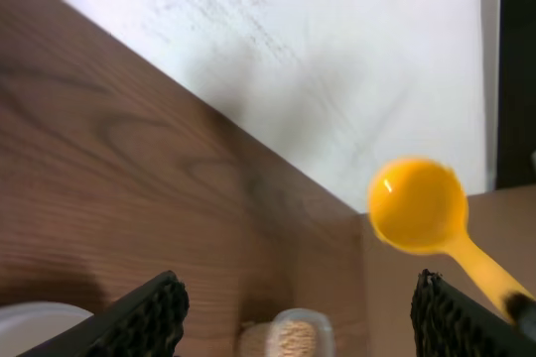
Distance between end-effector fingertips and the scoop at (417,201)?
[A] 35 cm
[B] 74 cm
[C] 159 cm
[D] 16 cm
D

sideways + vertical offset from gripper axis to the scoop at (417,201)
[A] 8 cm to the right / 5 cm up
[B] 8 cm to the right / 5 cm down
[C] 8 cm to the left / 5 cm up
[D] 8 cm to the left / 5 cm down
B

